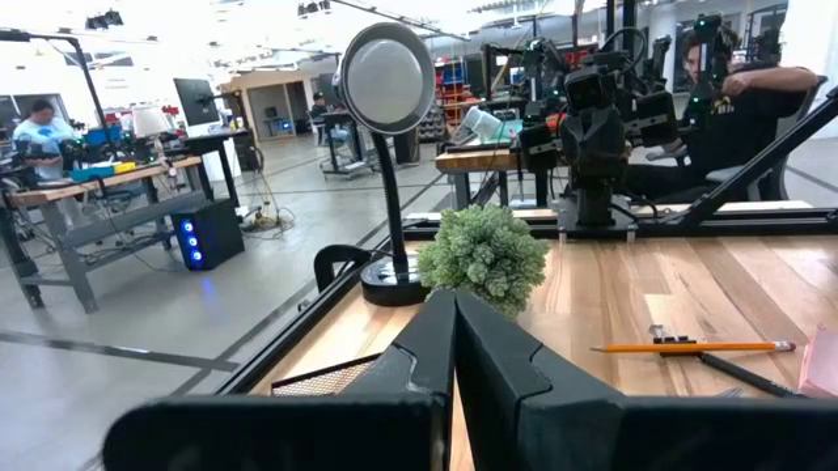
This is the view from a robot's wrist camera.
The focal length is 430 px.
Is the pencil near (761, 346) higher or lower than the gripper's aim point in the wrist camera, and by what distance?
Down by 175 millimeters

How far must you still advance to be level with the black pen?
Approx. 233 millimeters

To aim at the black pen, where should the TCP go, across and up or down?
Right by 258 millimeters, then down by 183 millimeters

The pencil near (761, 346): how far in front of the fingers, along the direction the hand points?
Approx. 243 millimeters

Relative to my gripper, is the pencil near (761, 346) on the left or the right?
Right

